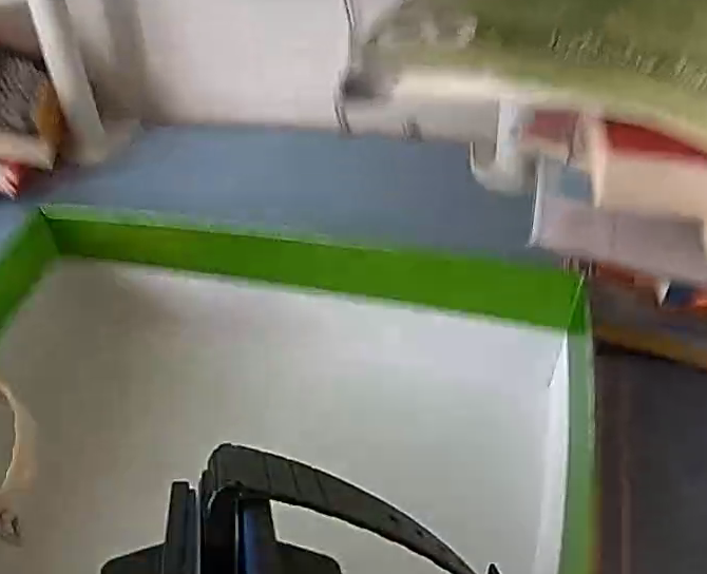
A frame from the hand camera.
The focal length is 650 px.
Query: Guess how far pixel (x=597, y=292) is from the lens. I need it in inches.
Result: 12.6 in
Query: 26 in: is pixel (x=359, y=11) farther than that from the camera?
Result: No
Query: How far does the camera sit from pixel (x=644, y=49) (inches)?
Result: 9.0 in
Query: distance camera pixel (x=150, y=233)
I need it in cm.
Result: 30.5 cm
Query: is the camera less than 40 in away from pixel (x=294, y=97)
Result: Yes
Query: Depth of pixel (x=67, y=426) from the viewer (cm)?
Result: 29.7 cm
